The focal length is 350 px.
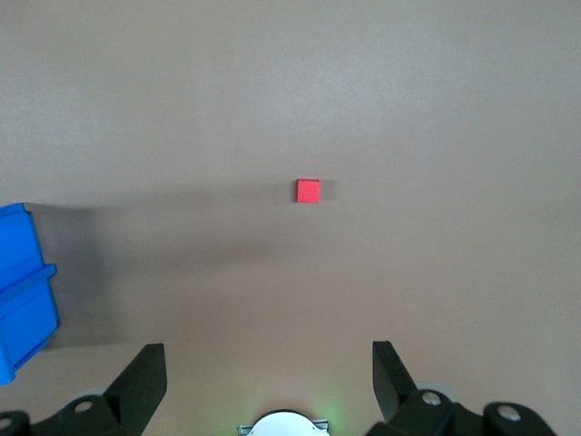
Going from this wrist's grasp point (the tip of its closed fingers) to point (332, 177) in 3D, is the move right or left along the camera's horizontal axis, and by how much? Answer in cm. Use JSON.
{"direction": "right", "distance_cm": 8.0}

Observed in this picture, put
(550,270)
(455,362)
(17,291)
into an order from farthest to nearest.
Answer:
1. (455,362)
2. (550,270)
3. (17,291)

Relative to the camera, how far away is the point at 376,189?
23.98 inches

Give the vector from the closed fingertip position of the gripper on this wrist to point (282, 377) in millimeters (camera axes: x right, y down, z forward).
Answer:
(-9, 255, 533)

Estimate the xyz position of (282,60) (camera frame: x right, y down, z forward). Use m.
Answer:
(-0.015, -0.252, 0.555)

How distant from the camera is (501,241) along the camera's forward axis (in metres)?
0.636

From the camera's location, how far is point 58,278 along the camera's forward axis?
637 mm

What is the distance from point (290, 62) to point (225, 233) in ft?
1.004

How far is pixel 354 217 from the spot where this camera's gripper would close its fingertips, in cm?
47.7

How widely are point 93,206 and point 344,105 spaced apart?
46.1 cm

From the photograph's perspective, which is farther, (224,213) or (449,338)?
(449,338)

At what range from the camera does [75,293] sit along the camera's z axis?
2.117ft

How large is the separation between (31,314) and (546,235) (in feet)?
2.987

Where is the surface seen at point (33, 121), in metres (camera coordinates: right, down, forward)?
(-0.424, -0.161, 0.569)

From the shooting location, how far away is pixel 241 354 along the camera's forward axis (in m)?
0.683

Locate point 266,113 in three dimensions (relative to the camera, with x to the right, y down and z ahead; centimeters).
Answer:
(-4.3, -17.3, 57.5)

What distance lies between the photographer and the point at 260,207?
613mm

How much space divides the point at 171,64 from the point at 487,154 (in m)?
0.544

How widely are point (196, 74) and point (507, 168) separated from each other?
0.546m

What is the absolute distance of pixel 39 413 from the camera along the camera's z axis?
2.317ft

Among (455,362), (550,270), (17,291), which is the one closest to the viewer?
(17,291)

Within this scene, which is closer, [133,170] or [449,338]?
[133,170]

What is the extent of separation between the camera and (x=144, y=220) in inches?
24.15

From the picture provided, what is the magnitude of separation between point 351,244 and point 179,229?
1.010ft

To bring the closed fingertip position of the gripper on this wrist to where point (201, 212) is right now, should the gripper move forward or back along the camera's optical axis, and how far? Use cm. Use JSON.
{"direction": "forward", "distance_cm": 44.9}

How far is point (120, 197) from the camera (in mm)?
603
